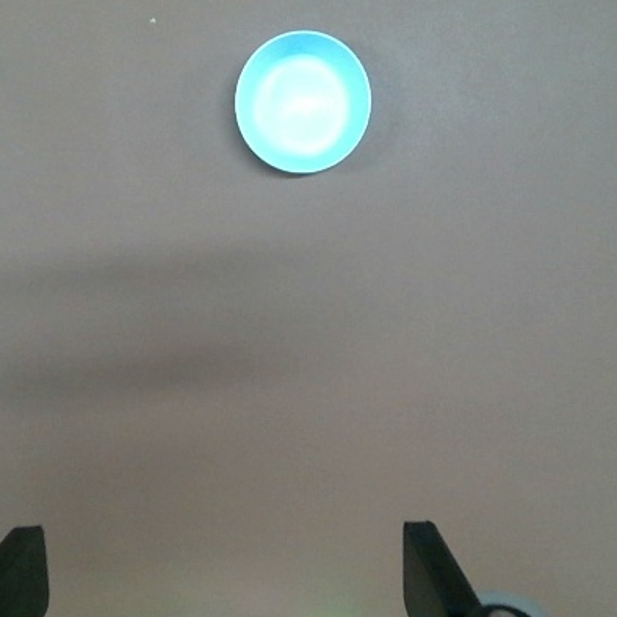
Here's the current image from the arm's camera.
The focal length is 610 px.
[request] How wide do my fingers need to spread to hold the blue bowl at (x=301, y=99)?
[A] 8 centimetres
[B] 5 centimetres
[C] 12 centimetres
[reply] C
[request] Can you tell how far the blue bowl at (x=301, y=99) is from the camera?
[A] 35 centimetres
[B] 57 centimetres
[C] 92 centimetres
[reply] B
